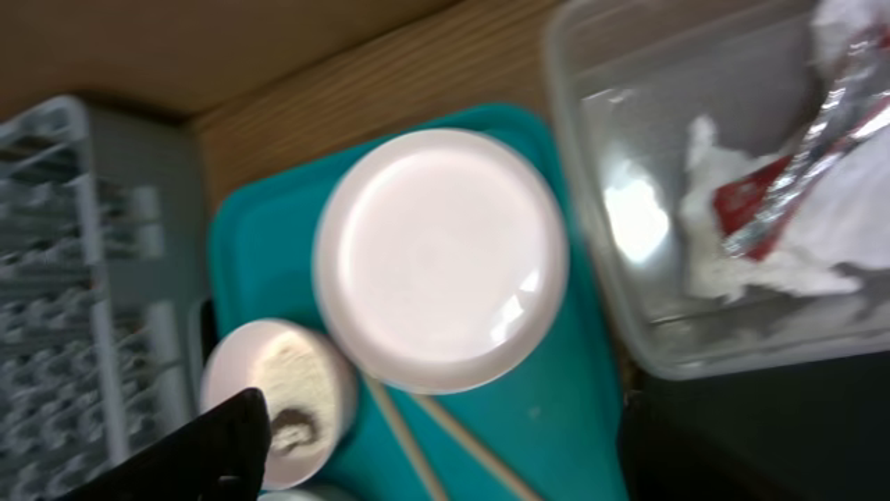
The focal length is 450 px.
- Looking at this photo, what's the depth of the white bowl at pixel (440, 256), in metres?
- 0.335 metres.
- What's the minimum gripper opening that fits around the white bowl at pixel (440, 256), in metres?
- 0.188 metres.
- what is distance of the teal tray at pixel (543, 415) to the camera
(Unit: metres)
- 0.307 metres.
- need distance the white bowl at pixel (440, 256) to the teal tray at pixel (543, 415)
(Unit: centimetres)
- 13.1 centimetres.
